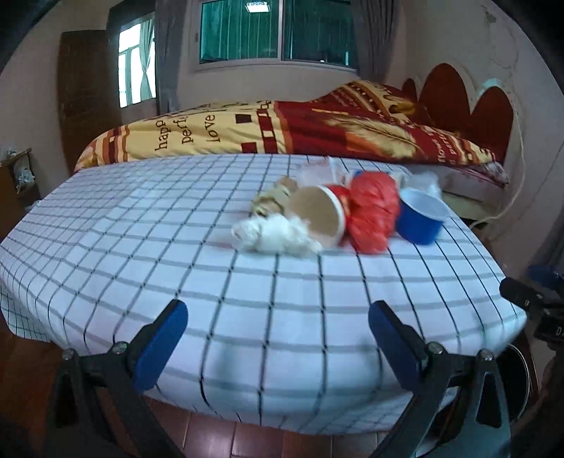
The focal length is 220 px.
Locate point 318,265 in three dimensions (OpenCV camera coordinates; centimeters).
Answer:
(4.5, 2.7, 22.2)

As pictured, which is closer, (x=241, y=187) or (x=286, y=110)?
(x=241, y=187)

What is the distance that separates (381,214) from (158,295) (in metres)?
0.251

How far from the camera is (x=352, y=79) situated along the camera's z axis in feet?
4.945

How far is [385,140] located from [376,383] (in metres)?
0.635

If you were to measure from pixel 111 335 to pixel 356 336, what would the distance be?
0.715ft

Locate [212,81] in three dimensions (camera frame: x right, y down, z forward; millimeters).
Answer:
(-594, -1497, 1562)

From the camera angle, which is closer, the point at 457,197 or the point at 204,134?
the point at 204,134

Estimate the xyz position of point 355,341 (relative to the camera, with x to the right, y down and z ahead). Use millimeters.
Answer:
(64, 81, 152)

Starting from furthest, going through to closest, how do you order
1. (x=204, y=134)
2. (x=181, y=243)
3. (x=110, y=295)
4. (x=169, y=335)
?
(x=204, y=134), (x=181, y=243), (x=110, y=295), (x=169, y=335)

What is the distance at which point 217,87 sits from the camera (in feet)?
5.246

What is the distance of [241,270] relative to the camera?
8.51 inches

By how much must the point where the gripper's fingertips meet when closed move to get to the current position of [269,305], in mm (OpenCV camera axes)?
(-5, 22, 52)

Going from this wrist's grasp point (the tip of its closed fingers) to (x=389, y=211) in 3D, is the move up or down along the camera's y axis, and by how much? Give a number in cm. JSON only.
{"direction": "up", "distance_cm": 6.8}

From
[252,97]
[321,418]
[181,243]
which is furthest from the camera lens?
[252,97]

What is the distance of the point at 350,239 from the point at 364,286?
6.2cm

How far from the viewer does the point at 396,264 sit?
21.9cm

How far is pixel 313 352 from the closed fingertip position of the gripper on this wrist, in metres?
0.060

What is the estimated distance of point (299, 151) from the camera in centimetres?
55.4

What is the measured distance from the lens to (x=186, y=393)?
0.130m

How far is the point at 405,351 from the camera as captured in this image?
66mm

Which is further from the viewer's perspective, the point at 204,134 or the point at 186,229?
the point at 204,134

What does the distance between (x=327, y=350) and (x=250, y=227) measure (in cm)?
13.3

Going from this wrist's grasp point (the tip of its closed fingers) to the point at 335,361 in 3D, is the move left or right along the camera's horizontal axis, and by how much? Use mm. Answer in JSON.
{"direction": "right", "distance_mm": 45}

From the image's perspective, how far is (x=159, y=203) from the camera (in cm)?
33.1

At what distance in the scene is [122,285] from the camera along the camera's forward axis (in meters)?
0.189

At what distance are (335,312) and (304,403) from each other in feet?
0.274
